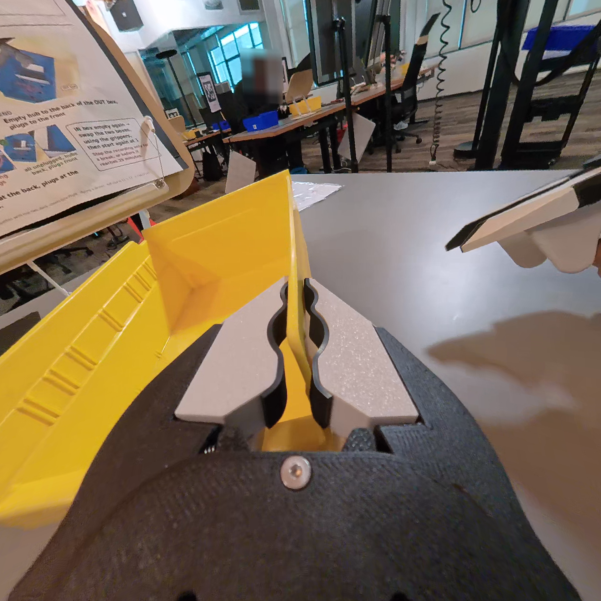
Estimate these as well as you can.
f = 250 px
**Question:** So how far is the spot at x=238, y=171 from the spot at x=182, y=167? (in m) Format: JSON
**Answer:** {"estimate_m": 2.505}

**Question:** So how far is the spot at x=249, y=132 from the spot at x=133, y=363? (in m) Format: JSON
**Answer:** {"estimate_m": 2.697}

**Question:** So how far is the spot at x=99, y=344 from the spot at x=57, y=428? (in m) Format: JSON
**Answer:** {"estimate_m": 0.070}

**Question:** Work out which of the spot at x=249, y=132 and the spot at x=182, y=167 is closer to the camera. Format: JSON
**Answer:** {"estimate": "spot at x=182, y=167"}

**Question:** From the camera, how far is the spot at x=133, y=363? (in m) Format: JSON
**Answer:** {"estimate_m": 0.248}

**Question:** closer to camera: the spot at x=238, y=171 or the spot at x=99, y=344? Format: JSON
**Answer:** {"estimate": "spot at x=99, y=344"}

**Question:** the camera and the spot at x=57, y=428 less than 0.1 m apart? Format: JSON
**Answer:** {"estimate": false}

